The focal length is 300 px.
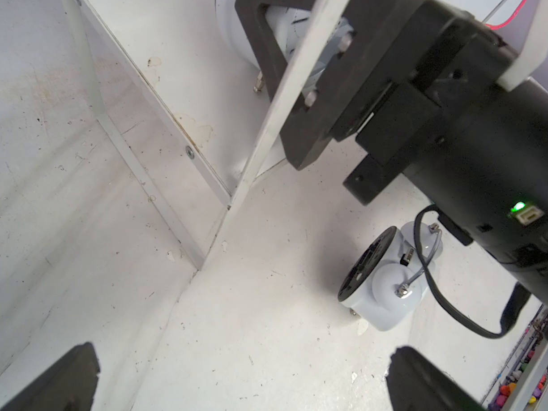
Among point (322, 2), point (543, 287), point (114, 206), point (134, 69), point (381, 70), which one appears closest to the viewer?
point (322, 2)

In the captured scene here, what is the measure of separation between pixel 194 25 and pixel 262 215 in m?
0.196

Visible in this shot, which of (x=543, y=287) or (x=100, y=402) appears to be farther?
(x=100, y=402)

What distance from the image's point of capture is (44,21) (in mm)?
349

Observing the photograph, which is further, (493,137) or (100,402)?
(100,402)

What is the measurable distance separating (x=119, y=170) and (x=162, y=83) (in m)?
0.175

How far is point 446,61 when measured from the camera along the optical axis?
9.6 centimetres

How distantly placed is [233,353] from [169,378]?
5.9cm

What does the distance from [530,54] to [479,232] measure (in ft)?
0.201

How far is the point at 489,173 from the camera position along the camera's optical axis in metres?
0.116

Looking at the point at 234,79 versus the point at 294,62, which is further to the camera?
the point at 234,79

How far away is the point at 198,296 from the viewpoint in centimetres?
28.9

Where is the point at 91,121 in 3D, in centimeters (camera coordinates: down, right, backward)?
(-9.0, -20.8, -32.0)

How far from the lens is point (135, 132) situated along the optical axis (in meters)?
0.332

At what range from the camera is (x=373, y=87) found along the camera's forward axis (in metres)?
0.098

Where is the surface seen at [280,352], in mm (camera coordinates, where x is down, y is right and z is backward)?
(130, 4, -294)

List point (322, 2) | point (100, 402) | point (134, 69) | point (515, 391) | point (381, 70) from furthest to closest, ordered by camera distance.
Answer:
point (515, 391) → point (100, 402) → point (134, 69) → point (381, 70) → point (322, 2)

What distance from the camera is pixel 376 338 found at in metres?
0.330

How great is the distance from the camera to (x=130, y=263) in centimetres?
28.0

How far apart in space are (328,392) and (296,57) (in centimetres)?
29.7

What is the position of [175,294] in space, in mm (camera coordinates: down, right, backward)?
(79, -95, -283)

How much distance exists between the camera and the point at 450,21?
0.084m

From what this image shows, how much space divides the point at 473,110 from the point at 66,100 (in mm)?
379
